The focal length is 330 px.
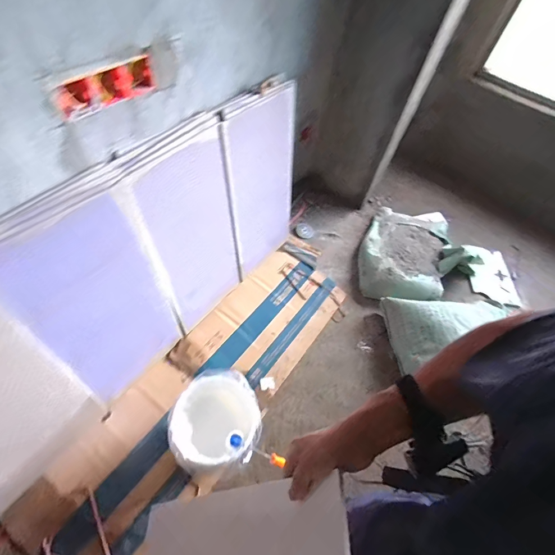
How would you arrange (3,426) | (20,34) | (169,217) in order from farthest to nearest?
1. (169,217)
2. (3,426)
3. (20,34)

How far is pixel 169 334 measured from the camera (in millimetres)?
1476

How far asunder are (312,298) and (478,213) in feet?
3.773

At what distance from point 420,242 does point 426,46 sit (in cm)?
90.3

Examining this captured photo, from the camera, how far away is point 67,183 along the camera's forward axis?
82.8 centimetres

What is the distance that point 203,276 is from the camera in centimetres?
153.6

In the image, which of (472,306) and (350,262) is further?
(350,262)

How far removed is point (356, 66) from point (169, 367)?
1707 mm

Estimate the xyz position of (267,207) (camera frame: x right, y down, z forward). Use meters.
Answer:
(-0.052, -0.350, 1.663)

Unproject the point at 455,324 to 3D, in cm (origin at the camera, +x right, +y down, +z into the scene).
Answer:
(76.0, 20.3, 142.0)

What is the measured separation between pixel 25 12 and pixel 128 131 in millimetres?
313

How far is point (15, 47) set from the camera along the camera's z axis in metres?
0.616

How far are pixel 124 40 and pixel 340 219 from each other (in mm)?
1462

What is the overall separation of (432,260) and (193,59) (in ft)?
4.759

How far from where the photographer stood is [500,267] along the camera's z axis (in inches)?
71.40

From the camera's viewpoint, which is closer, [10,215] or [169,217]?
[10,215]

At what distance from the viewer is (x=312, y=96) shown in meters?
1.696

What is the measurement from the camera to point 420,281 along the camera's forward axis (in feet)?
5.332

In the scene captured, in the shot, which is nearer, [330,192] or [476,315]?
[476,315]

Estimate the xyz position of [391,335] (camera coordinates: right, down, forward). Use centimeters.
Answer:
(51.6, 26.1, 150.6)

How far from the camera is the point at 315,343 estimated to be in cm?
156.0

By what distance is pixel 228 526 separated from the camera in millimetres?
1251

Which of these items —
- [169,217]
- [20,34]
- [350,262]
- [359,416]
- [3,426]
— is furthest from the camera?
[350,262]
